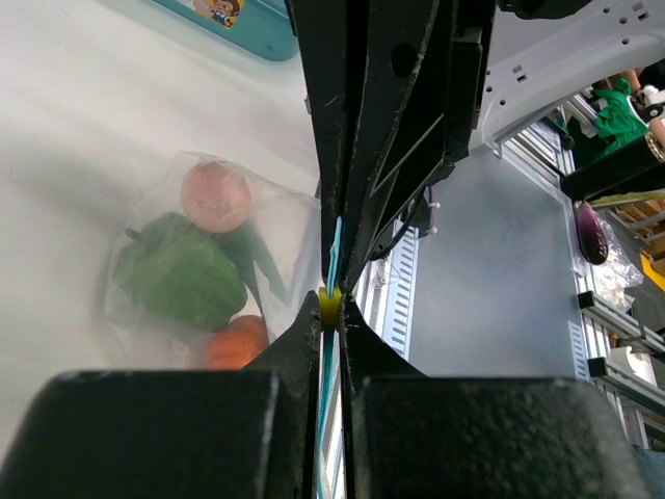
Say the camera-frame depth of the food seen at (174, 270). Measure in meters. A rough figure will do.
Roughly 0.34 meters

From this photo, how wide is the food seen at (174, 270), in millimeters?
Roughly 104 millimeters

